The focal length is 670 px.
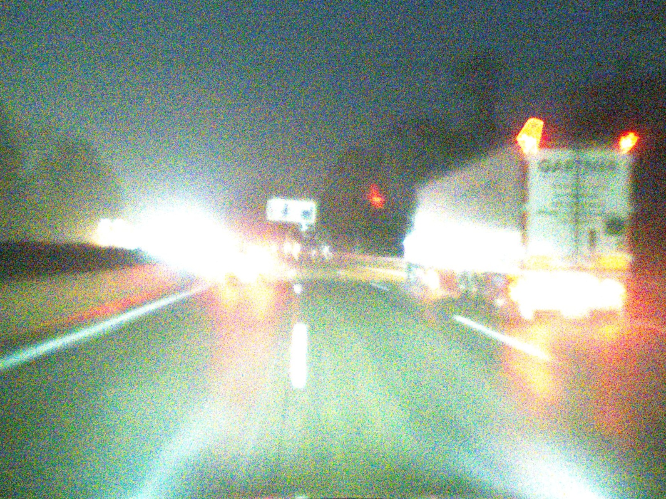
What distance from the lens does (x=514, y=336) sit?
1204 centimetres

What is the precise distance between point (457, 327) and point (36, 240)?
36.0 feet

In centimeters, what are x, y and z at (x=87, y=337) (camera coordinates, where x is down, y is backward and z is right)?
(151, -1217, -442)

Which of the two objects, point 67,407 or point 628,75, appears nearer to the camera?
point 67,407

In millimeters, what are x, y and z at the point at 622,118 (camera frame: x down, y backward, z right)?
(-2635, -14079, 6110)

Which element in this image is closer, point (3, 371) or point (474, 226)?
point (3, 371)

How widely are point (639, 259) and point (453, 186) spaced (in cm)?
849

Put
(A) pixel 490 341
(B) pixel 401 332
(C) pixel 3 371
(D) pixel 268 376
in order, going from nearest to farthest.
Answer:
(D) pixel 268 376 → (C) pixel 3 371 → (A) pixel 490 341 → (B) pixel 401 332

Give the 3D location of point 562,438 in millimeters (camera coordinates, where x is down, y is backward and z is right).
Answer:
(1536, -5708, 1956)

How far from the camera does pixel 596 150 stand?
1411cm

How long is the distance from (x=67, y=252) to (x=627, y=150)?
15222 mm

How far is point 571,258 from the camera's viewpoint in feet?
46.0

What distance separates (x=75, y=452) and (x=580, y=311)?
11.6 metres

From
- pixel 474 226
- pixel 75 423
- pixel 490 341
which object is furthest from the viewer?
pixel 474 226

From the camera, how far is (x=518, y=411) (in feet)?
21.7

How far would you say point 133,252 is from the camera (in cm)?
2802

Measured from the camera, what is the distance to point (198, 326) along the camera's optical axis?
13813mm

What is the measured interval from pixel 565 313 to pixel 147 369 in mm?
9003

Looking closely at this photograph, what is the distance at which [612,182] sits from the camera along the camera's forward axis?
14177mm

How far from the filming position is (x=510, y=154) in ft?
52.4

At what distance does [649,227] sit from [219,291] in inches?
695

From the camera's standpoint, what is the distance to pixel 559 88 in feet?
45.7
